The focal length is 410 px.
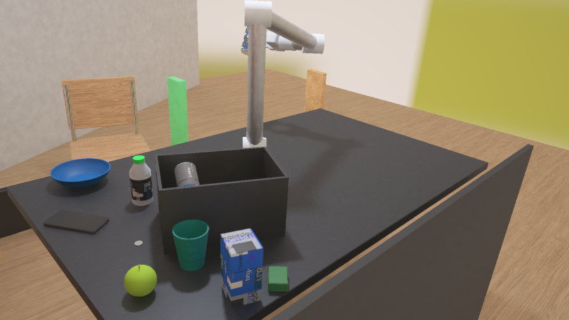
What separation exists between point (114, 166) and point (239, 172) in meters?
0.495

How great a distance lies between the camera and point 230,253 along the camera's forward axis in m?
0.773

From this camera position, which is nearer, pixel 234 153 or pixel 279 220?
pixel 279 220

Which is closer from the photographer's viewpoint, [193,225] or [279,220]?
[193,225]

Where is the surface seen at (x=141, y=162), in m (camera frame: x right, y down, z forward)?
(-0.391, 0.006, 1.125)

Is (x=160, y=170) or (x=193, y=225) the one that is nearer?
(x=193, y=225)

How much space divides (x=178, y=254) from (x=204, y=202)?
0.125 metres

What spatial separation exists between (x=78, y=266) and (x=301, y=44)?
96.5cm

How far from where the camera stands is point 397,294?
0.980 meters

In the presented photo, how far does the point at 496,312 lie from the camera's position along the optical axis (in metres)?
2.081

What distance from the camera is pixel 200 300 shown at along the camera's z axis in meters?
0.839

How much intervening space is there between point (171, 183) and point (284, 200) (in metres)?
0.320

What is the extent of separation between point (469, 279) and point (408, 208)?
0.443m

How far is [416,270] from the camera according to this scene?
101.9cm

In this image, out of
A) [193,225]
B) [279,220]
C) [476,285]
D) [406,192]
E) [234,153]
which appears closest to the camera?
[193,225]

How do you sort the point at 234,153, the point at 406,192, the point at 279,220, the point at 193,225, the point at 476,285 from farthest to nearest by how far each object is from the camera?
the point at 476,285, the point at 406,192, the point at 234,153, the point at 279,220, the point at 193,225

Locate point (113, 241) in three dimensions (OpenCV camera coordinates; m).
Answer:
(-0.416, 0.198, 1.002)

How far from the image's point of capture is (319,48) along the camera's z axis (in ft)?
4.919

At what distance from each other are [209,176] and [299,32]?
1.894 feet

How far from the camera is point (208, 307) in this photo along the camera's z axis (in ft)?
2.694

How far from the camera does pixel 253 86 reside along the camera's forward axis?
1.244 meters

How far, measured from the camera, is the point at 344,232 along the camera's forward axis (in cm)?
109.2

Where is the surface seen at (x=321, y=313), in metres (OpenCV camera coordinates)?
(0.066, 0.273, 0.734)
